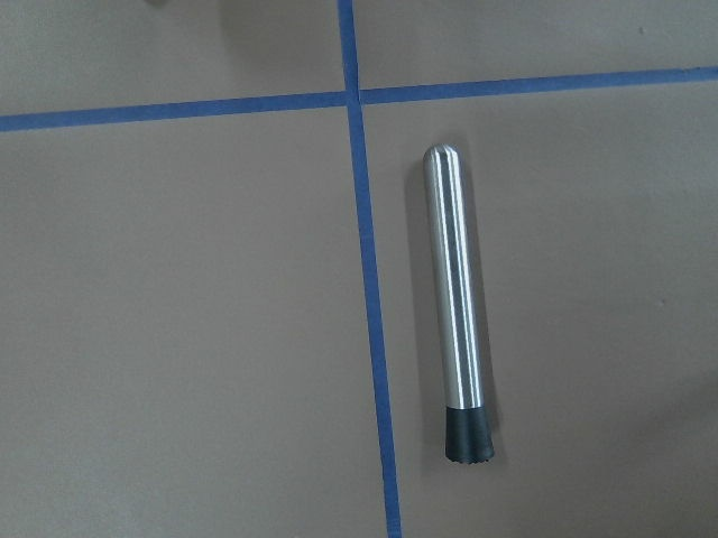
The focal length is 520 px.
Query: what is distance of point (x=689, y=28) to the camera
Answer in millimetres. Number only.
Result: 365
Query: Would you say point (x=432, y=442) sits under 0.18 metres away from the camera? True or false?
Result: false
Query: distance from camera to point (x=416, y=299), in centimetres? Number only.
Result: 35.6
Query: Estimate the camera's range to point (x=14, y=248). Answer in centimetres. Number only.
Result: 33.3
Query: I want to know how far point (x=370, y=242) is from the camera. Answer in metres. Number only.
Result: 0.352
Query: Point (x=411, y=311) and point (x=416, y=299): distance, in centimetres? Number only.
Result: 0.9
